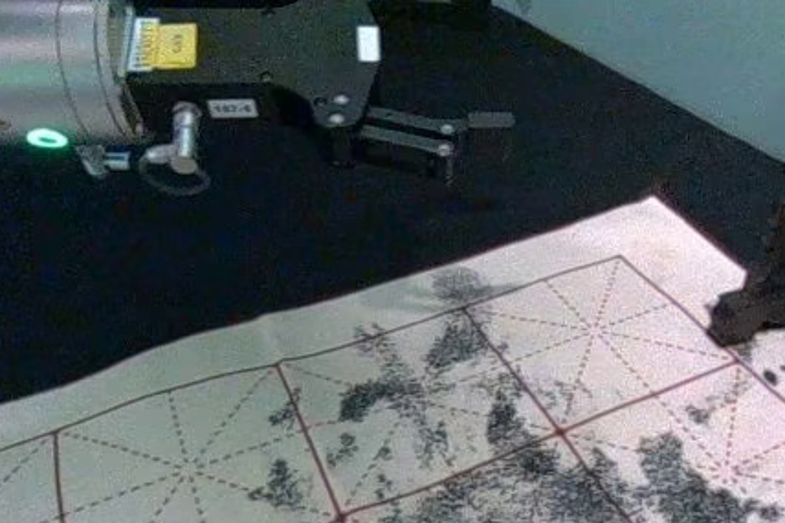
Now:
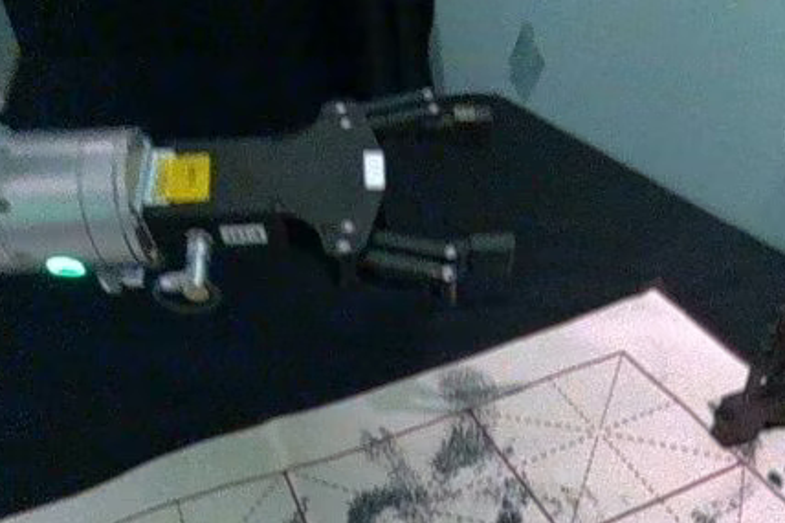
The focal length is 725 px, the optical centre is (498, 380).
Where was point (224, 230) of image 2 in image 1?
[212, 104]
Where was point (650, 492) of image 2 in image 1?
[644, 387]
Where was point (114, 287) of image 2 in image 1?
[99, 170]
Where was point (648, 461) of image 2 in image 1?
[643, 358]
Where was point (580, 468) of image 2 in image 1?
[575, 364]
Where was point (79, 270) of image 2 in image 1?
[61, 141]
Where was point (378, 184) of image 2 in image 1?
[373, 57]
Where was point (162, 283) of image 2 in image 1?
[148, 156]
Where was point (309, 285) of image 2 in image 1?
[300, 188]
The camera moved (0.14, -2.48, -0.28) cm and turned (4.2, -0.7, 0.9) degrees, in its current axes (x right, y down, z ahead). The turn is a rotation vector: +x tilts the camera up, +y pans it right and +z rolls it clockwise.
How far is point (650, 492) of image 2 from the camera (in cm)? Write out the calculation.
Same point in image 1: (644, 387)
Lens distortion: small
Without the rotation = (644, 387) rotated by (-4.2, 0.7, -0.9) degrees = (654, 438)
Shift in y = 438 − 492 = -54 px
Pixels from centre = 438 − 380 = 58 px
Depth = (focal length × move down − pixels from centre × move ahead) / shift = (725 × (-2.48) − 58 × (-0.28)) / (-54) = (-1798 − (-16.24)) / (-54) = -1781.76 / (-54) = 33.0 cm
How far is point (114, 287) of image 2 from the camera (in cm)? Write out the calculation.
Same point in image 1: (99, 170)
Lens distortion: small
Without the rotation = (99, 170) rotated by (-4.2, 0.7, -0.9) degrees = (115, 234)
Shift in y = 234 − 287 = -53 px
Pixels from centre = 234 − 380 = -146 px
Depth = (focal length × move down − pixels from centre × move ahead) / shift = (725 × (-2.48) − (-146) × (-0.28)) / (-53) = (-1798 − 40.88) / (-53) = -1838.88 / (-53) = 34.7 cm
